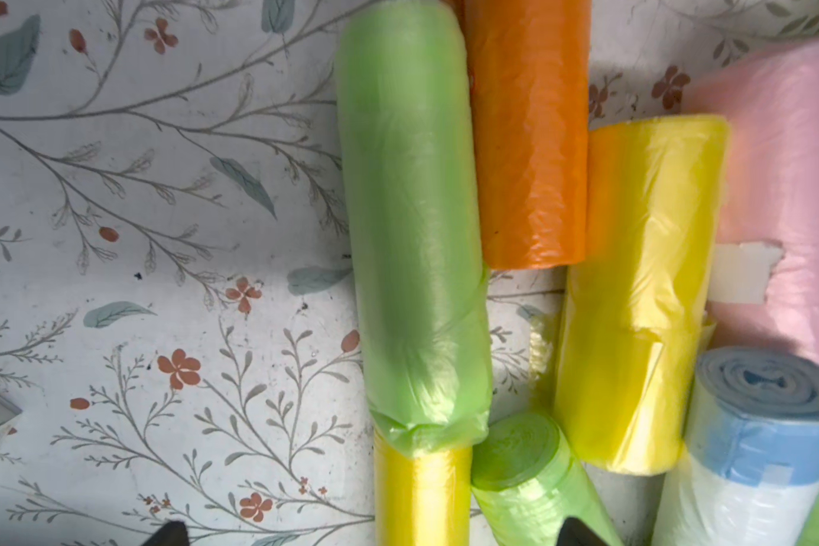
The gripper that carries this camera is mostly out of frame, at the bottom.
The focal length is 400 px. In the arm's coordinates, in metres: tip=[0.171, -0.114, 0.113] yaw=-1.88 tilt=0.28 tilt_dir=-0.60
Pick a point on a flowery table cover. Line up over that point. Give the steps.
Flowery table cover: at (71, 122)
Spot straight below the gripper: (351, 381)
Gap right in the image ≈ -0.115 m
Gap up in the image ≈ 0.109 m
Image right, in the arm's axes = (cos(yaw), sin(yaw)) = (cos(-1.88), sin(-1.88)) = (-0.304, -0.953)
Image up, in the arm's axes = (-sin(yaw), cos(yaw)) = (0.953, -0.304)
Move = gap right × image right + gap up × image up = -0.115 × (-0.304, -0.953) + 0.109 × (0.953, -0.304) = (0.139, 0.076) m
New position = tip + move = (0.171, -0.114) + (0.139, 0.076) = (0.310, -0.038) m
Length of the move = √(0.139² + 0.076²) = 0.158 m
Already lined up (within 0.02 m)? 0.158 ≥ 0.02, so no
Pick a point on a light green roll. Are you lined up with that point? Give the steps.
Light green roll: at (398, 65)
Spot straight below the gripper: (351, 381)
Gap right in the image ≈ 0.014 m
Gap up in the image ≈ 0.116 m
Image right, in the arm's axes = (cos(yaw), sin(yaw)) = (cos(-1.88), sin(-1.88)) = (-0.304, -0.953)
Image up, in the arm's axes = (-sin(yaw), cos(yaw)) = (0.953, -0.304)
Move = gap right × image right + gap up × image up = 0.014 × (-0.304, -0.953) + 0.116 × (0.953, -0.304) = (0.106, -0.049) m
New position = tip + move = (0.171, -0.114) + (0.106, -0.049) = (0.277, -0.163) m
Length of the move = √(0.106² + (-0.049)²) = 0.117 m
Lined up (within 0.02 m)? 0.117 ≥ 0.02, so no
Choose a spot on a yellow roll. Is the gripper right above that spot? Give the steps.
Yellow roll: at (631, 331)
Spot straight below the gripper: (351, 381)
Gap right in the image ≈ 0.104 m
Gap up in the image ≈ 0.032 m
Image right, in the arm's axes = (cos(yaw), sin(yaw)) = (cos(-1.88), sin(-1.88)) = (-0.304, -0.953)
Image up, in the arm's axes = (-sin(yaw), cos(yaw)) = (0.953, -0.304)
Move = gap right × image right + gap up × image up = 0.104 × (-0.304, -0.953) + 0.032 × (0.953, -0.304) = (-0.001, -0.109) m
New position = tip + move = (0.171, -0.114) + (-0.001, -0.109) = (0.170, -0.223) m
Length of the move = √((-0.001)² + (-0.109)²) = 0.109 m
Lined up (within 0.02 m)? 0.109 ≥ 0.02, so no
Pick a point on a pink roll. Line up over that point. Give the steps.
Pink roll: at (789, 95)
Spot straight below the gripper: (351, 381)
Gap right in the image ≈ 0.149 m
Gap up in the image ≈ 0.109 m
Image right, in the arm's axes = (cos(yaw), sin(yaw)) = (cos(-1.88), sin(-1.88)) = (-0.304, -0.953)
Image up, in the arm's axes = (-sin(yaw), cos(yaw)) = (0.953, -0.304)
Move = gap right × image right + gap up × image up = 0.149 × (-0.304, -0.953) + 0.109 × (0.953, -0.304) = (0.059, -0.175) m
New position = tip + move = (0.171, -0.114) + (0.059, -0.175) = (0.230, -0.289) m
Length of the move = √(0.059² + (-0.175)²) = 0.185 m
Already lined up (within 0.02 m)? 0.185 ≥ 0.02, so no
